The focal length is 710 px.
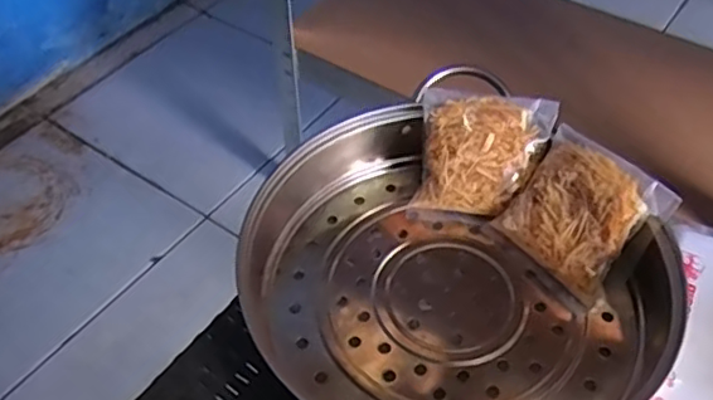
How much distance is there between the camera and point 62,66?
130.5 cm

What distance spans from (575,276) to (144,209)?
2.522 feet

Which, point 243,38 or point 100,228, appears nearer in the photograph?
point 100,228

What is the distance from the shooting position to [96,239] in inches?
41.30

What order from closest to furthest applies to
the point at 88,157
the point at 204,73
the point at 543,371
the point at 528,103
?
1. the point at 543,371
2. the point at 528,103
3. the point at 88,157
4. the point at 204,73

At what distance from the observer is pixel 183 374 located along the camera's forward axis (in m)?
0.45

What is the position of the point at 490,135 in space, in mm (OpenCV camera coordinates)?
(94, -45, 498)

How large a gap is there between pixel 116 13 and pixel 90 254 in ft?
1.76

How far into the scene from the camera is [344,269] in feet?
1.61

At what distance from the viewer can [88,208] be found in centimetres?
108.9

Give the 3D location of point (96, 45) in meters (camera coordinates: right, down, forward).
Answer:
(-0.493, -0.292, 1.343)

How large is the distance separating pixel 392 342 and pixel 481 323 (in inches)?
2.37

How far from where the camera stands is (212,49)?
4.470ft

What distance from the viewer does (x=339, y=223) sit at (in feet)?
1.72

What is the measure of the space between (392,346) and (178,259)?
2.138 ft

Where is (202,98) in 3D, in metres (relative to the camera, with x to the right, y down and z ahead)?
(-0.287, -0.189, 1.320)

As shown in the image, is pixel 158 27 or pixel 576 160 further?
pixel 158 27

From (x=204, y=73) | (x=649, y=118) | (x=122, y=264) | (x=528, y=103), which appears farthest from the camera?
(x=204, y=73)

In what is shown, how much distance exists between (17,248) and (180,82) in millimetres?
435

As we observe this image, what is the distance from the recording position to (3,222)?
3.588ft

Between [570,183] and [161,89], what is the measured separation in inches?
39.63

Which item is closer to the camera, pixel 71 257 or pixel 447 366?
pixel 447 366

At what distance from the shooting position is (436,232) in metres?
0.52
